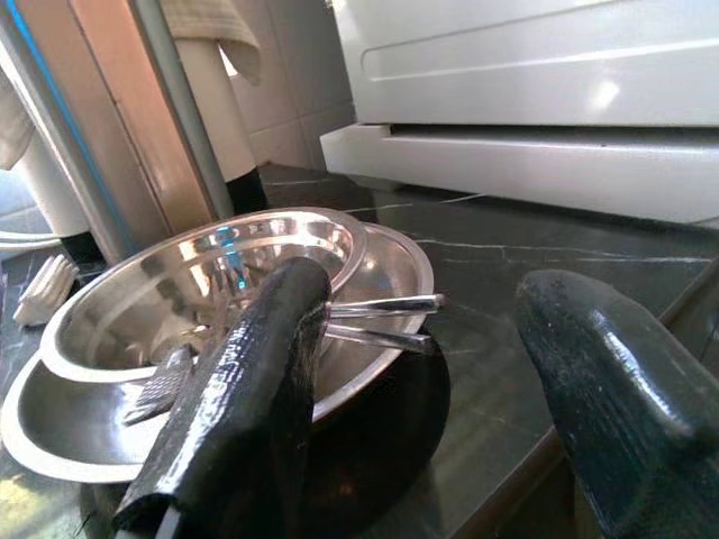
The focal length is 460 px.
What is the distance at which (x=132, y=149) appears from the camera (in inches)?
13.11

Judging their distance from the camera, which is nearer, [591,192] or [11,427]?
[11,427]

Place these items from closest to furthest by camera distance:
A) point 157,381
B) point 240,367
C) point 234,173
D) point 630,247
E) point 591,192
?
point 240,367 → point 157,381 → point 630,247 → point 591,192 → point 234,173

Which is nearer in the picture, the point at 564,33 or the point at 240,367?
the point at 240,367

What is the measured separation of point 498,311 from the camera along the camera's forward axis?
0.232 m

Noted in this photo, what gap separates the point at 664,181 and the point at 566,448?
28.1 centimetres

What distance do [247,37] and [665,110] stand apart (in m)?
0.384

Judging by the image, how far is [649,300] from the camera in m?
0.219

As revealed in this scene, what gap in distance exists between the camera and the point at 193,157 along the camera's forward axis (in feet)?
1.164

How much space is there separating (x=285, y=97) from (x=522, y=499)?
25.20 inches

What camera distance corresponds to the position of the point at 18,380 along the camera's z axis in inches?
7.27

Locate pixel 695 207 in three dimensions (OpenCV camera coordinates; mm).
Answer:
(212, -38, 283)

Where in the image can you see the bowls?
[203, 292]

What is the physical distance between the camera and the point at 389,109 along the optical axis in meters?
0.494

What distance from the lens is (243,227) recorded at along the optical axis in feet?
0.876

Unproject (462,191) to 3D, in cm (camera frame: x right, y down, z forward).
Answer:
(8.9, -6.6, 39.9)

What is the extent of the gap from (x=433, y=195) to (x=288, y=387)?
1.176ft

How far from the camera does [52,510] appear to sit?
17.2cm
